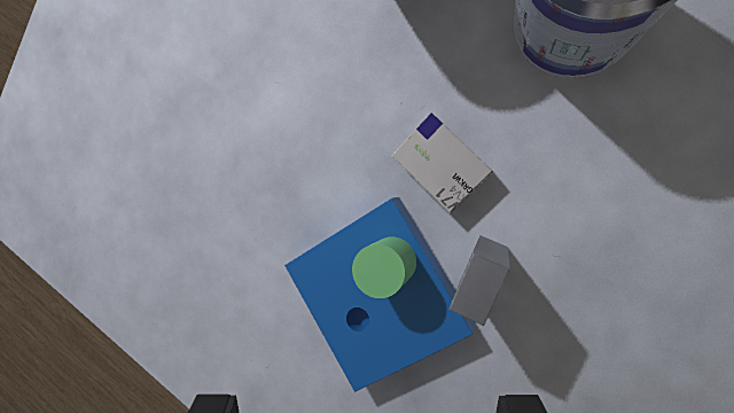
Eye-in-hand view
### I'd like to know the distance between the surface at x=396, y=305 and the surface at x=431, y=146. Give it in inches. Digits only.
4.3

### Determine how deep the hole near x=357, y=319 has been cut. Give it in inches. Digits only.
0.5

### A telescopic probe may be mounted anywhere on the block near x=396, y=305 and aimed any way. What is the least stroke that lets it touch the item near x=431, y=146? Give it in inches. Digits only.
0.8

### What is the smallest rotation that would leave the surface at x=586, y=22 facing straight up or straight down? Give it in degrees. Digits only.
89

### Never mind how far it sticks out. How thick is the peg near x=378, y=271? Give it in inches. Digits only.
1.3

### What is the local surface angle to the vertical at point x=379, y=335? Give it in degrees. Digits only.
90

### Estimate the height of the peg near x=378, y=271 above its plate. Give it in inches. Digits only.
1.5

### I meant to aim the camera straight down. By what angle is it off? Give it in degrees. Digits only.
17

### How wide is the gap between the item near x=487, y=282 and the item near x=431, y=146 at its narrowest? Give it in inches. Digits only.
1.0

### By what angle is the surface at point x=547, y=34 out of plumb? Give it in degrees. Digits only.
0

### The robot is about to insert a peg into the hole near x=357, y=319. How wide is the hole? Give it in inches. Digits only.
0.7

